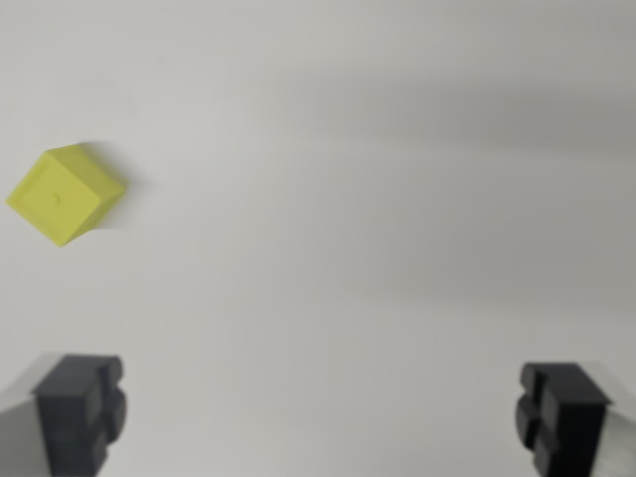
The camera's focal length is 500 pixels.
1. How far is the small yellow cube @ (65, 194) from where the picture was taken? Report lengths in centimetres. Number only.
38
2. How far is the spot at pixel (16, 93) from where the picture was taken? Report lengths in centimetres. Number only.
41
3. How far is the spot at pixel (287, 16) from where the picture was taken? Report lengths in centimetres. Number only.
40
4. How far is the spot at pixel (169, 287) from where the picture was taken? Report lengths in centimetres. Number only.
46
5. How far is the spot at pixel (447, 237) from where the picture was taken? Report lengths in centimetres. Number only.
45
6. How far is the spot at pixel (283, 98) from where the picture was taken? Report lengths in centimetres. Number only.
42
